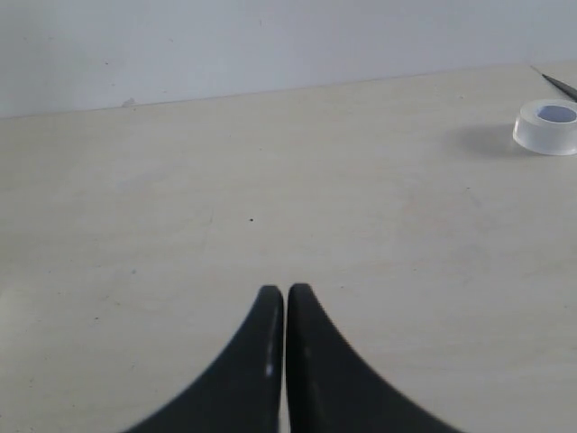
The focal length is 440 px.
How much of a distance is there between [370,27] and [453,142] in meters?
0.22

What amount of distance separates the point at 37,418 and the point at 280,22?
52.6 cm

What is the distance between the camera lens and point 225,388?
0.07 meters

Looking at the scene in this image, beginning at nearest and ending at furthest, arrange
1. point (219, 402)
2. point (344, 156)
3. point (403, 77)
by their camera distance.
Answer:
1. point (219, 402)
2. point (344, 156)
3. point (403, 77)

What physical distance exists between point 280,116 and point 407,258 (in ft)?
1.01

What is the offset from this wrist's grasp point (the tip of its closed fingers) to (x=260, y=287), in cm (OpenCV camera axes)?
(-2.1, 3.9, 23.3)

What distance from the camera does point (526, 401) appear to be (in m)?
0.27

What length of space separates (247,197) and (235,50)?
276mm

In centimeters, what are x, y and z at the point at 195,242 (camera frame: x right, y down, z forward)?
(-8.5, 4.1, 41.0)

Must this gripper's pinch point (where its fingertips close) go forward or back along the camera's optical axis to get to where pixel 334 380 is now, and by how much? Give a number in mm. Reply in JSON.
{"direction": "back", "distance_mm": 46}

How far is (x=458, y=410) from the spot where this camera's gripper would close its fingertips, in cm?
20.1

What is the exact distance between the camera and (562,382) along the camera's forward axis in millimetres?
274

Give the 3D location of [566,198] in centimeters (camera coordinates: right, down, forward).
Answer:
(25.8, 0.0, 41.5)

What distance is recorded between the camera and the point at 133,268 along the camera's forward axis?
39.0cm

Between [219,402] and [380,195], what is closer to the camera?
[219,402]

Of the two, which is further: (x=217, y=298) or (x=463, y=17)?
(x=463, y=17)

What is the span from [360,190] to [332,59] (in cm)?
27.8

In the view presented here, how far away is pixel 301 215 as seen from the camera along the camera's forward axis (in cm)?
42.9

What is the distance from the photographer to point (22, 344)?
1.096ft

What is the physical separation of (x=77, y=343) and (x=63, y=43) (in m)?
0.46

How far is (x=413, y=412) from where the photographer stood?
64mm

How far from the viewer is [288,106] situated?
0.63 metres

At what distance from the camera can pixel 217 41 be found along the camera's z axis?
2.063 feet

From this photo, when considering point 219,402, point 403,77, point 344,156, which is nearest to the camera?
point 219,402

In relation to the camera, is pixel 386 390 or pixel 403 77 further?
pixel 403 77

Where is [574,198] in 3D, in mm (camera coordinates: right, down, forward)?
(265, 0, 414)

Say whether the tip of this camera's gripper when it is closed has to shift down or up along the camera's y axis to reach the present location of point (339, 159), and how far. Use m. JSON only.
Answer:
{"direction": "up", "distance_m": 0.076}
